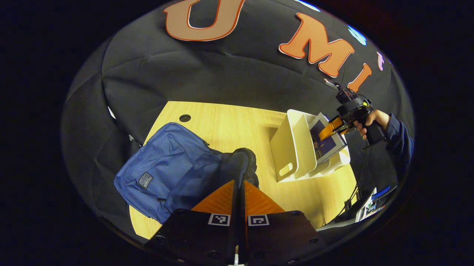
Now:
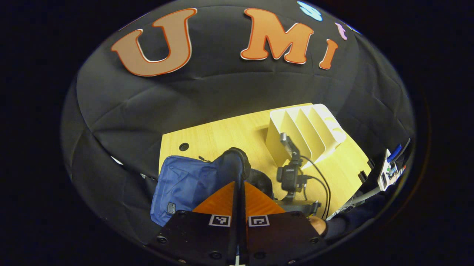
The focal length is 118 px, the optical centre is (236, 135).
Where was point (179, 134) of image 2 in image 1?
[184, 105]
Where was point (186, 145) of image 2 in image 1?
[188, 117]
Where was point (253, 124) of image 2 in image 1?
[263, 120]
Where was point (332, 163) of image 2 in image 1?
[327, 183]
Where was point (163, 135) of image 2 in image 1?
[169, 102]
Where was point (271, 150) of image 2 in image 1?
[273, 150]
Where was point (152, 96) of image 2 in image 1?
[175, 59]
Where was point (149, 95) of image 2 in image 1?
[173, 57]
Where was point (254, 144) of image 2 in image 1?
[258, 139]
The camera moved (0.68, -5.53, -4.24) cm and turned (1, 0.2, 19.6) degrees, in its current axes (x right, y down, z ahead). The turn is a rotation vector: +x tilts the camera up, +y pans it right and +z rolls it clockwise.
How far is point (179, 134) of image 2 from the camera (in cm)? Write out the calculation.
Same point in image 1: (184, 105)
Lens distortion: too large to triangulate
Estimated depth: about 61.7 cm
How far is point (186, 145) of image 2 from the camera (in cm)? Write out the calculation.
Same point in image 1: (188, 117)
Lens distortion: small
Without the rotation = (188, 117) rotated by (-1, -0.2, -19.6) degrees = (185, 136)
Disparity in y = 136 - 145 = -9 px, too small to triangulate
Estimated depth: about 56.7 cm
